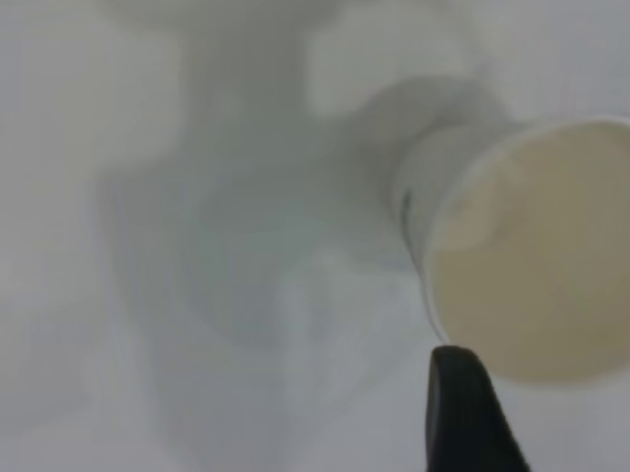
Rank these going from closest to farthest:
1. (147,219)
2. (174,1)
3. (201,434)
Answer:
(174,1)
(147,219)
(201,434)

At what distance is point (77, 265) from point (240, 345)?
0.09 m

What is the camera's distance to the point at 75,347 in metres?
0.33

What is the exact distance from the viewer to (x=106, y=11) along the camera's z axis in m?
0.30

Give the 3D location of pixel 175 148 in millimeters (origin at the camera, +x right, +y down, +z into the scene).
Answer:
(-65, -41, 315)

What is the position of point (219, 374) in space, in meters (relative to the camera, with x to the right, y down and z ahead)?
(-0.049, 0.071, 0.345)

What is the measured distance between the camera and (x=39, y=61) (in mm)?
298

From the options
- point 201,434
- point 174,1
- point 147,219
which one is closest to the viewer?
point 174,1

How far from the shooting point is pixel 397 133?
32.5 cm

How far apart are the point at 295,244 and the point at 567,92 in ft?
0.49

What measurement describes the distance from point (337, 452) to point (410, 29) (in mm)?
220

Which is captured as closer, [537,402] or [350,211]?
[350,211]

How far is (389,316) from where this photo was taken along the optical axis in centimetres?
34.8

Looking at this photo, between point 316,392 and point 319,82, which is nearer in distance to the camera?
point 319,82

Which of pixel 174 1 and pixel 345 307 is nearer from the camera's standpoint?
pixel 174 1

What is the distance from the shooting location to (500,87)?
32.5 cm

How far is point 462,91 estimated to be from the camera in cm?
32.3

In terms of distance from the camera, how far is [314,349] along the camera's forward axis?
34.8 centimetres

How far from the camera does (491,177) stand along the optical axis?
1.055 feet

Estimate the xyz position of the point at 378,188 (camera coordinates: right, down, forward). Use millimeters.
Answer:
(31, -23, 330)

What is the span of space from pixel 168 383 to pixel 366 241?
12.3 cm

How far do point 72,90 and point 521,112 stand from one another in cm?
20.8

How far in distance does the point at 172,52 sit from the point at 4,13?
2.81 inches
